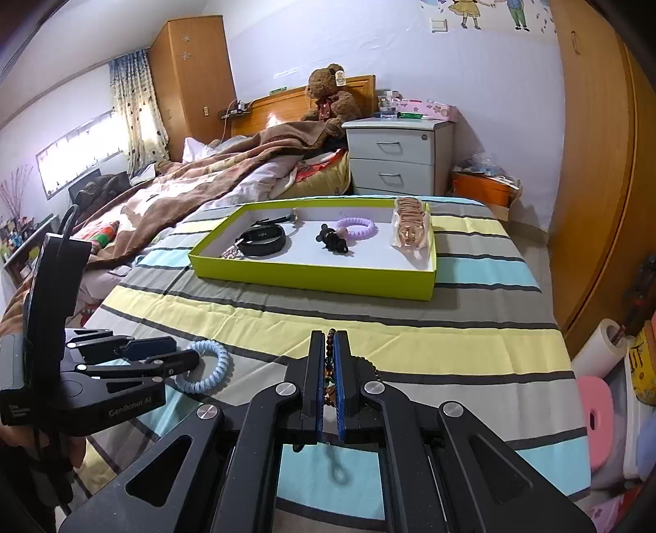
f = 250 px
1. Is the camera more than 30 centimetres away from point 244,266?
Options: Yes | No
No
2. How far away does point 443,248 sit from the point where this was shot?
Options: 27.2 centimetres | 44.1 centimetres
27.2 centimetres
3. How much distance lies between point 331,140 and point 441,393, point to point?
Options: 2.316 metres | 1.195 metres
1.195 metres
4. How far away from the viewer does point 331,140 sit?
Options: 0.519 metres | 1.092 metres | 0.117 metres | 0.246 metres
1.092 metres
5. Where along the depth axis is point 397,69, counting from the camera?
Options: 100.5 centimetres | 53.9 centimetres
100.5 centimetres
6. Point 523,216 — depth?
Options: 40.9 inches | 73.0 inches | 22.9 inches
40.9 inches
